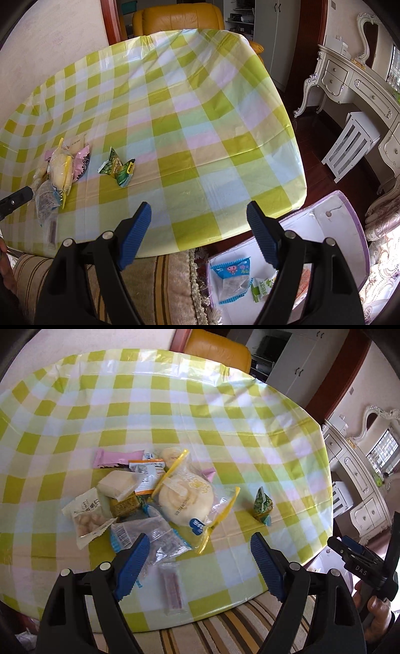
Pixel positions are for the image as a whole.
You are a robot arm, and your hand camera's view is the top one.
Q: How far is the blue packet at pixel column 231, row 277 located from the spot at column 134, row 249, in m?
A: 0.228 meters
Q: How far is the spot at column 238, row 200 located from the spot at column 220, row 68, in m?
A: 0.277 meters
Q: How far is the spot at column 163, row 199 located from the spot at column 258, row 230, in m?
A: 0.152 meters
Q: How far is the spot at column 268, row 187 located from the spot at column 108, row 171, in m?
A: 0.243 meters
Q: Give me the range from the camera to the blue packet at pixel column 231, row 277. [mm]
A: 215 millimeters
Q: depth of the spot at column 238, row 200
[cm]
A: 20.4 centimeters
